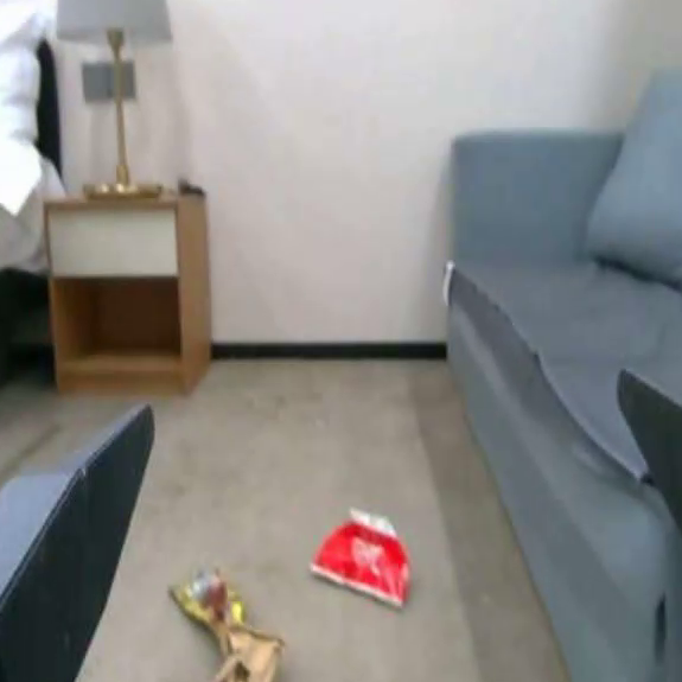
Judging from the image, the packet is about 15.3 cm long.
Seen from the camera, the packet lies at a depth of 95.1 cm.
